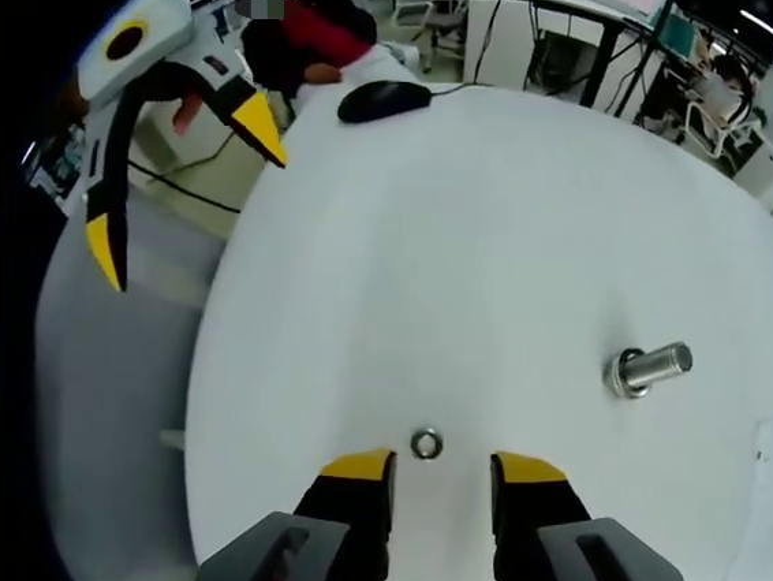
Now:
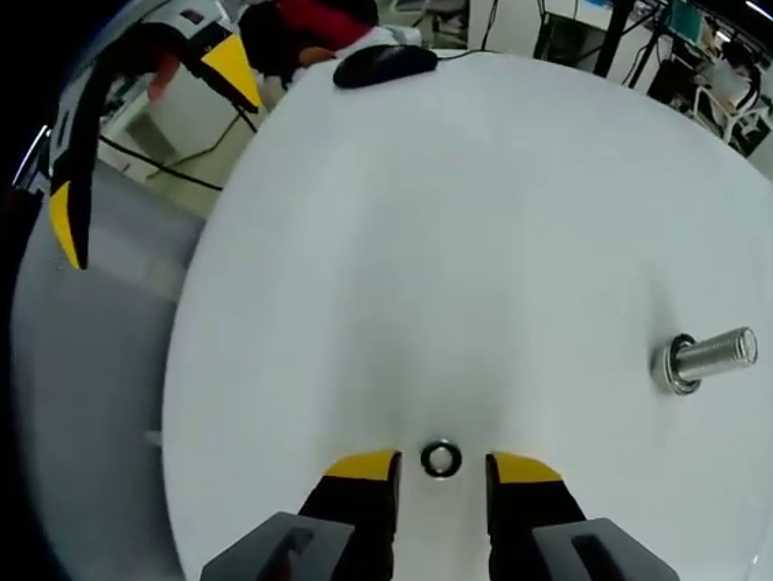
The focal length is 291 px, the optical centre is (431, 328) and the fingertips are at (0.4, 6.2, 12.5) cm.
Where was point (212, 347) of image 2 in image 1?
[237, 356]
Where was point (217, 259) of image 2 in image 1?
[240, 278]
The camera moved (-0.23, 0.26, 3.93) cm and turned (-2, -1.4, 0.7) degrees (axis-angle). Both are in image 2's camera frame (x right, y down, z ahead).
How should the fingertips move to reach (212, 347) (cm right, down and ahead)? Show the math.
In image 1: (237, 356)
Lens distortion: too large to triangulate
Depth by eye ~ 14.1 cm
Right of the camera ~ -13.4 cm
Down from the camera ~ 1.2 cm
Offset = (right, down, depth) - fingertips = (-13.4, 1.2, 14.1) - (0.4, 6.2, 12.5) = (-13.8, -5.0, 1.6) cm
Between the fingers? no
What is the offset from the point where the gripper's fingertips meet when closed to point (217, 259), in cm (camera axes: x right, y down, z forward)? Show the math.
In image 1: (240, 278)
Lens distortion: too large to triangulate
Depth by eye ~ 15.8 cm
Right of the camera ~ -14.9 cm
Down from the camera ~ -4.9 cm
Offset = (right, down, depth) - fingertips = (-14.9, -4.9, 15.8) - (0.4, 6.2, 12.5) = (-15.3, -11.1, 3.3) cm
Between the fingers? no
